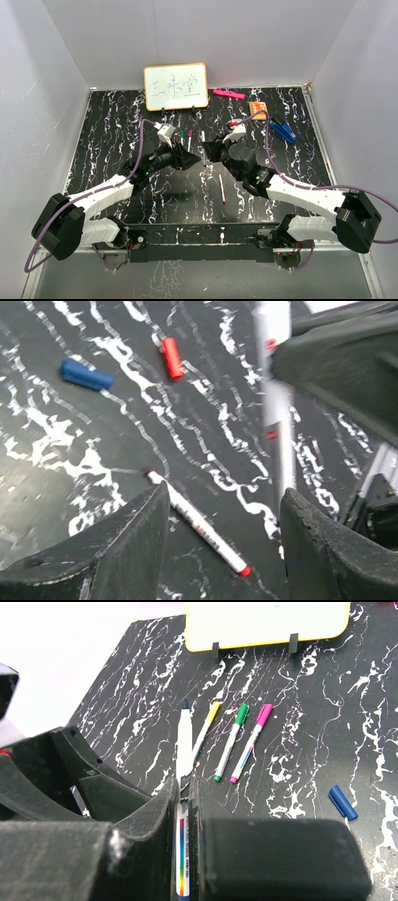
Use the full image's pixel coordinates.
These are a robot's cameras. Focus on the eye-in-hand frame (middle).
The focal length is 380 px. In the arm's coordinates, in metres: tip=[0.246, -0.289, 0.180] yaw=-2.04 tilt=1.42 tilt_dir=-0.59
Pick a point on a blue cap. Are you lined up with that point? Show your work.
Blue cap: pixel (86, 374)
Spot straight below the gripper: (69, 564)
Gap right in the picture ≈ -0.022 m (measured parallel to the ground, though from here the point appears right of the landing spot)
Gap up in the picture ≈ 0.148 m
Picture right, in the arm's axes = (cos(yaw), sin(yaw)) = (cos(-2.04), sin(-2.04)) = (-0.452, -0.892)
Picture up, in the arm's axes = (-sin(yaw), cos(yaw)) = (0.892, -0.452)
Move = gap right × picture right + gap up × picture up = -0.022 × (-0.452, -0.892) + 0.148 × (0.892, -0.452) = (0.142, -0.047) m
Goal = tip + move = (0.246, -0.289) + (0.142, -0.047) = (0.388, -0.336) m
Distance to move = √(0.142² + (-0.047)²) = 0.150 m
Lined up (within 0.02 m)? 0.150 ≥ 0.02, so no
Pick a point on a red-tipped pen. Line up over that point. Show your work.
Red-tipped pen: pixel (199, 525)
Spot straight below the gripper: (69, 564)
Gap right in the picture ≈ 0.099 m
Gap up in the picture ≈ 0.047 m
Picture right, in the arm's axes = (cos(yaw), sin(yaw)) = (cos(-2.04), sin(-2.04)) = (-0.452, -0.892)
Picture up, in the arm's axes = (-sin(yaw), cos(yaw)) = (0.892, -0.452)
Move = gap right × picture right + gap up × picture up = 0.099 × (-0.452, -0.892) + 0.047 × (0.892, -0.452) = (-0.003, -0.110) m
Goal = tip + move = (0.246, -0.289) + (-0.003, -0.110) = (0.243, -0.399) m
Distance to move = √((-0.003)² + (-0.110)²) = 0.110 m
Lined up before moving (within 0.02 m)? 0.110 ≥ 0.02, so no
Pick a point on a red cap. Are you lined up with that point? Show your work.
Red cap: pixel (172, 358)
Spot straight below the gripper: (69, 564)
Gap right in the picture ≈ 0.055 m
Gap up in the picture ≈ 0.208 m
Picture right, in the arm's axes = (cos(yaw), sin(yaw)) = (cos(-2.04), sin(-2.04)) = (-0.452, -0.892)
Picture up, in the arm's axes = (-sin(yaw), cos(yaw)) = (0.892, -0.452)
Move = gap right × picture right + gap up × picture up = 0.055 × (-0.452, -0.892) + 0.208 × (0.892, -0.452) = (0.161, -0.143) m
Goal = tip + move = (0.246, -0.289) + (0.161, -0.143) = (0.407, -0.432) m
Distance to move = √(0.161² + (-0.143)²) = 0.215 m
Lined up (within 0.02 m)? 0.215 ≥ 0.02, so no
